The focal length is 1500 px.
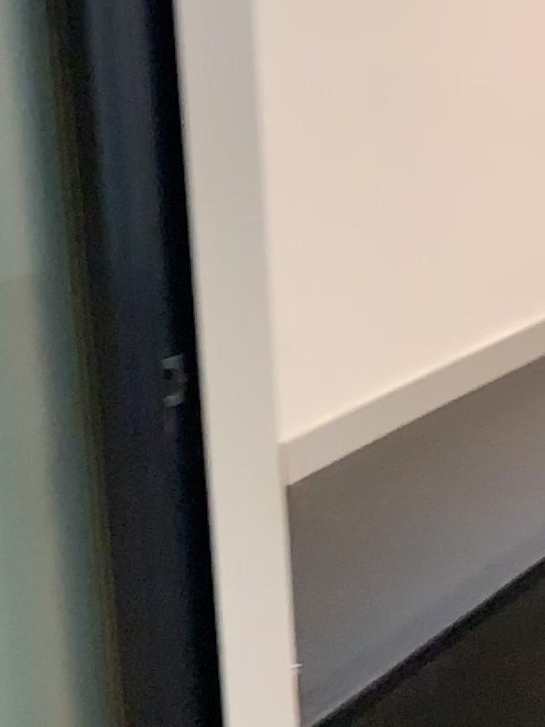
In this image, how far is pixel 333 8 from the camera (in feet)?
8.74

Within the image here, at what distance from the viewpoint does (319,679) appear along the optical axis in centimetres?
199

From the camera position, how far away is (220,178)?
1.70m

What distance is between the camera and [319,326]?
2.75m

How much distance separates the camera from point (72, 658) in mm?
1494

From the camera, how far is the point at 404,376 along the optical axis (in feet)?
9.87

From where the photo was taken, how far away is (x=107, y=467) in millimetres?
1420

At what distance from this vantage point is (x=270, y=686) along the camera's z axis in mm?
1862

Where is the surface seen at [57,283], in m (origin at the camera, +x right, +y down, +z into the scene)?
(-0.19, -0.07, 1.33)

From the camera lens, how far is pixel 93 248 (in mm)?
1325
